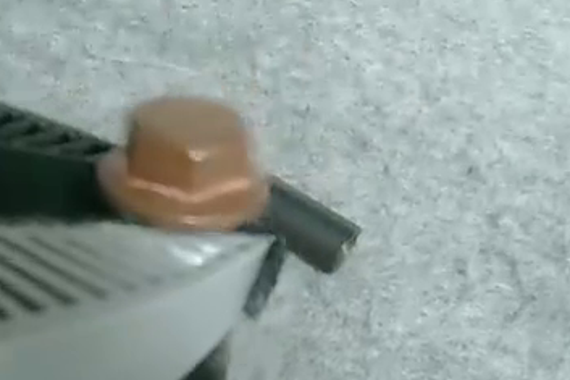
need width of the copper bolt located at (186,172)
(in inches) 0.7 in
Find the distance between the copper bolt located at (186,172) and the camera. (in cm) 7.9 cm
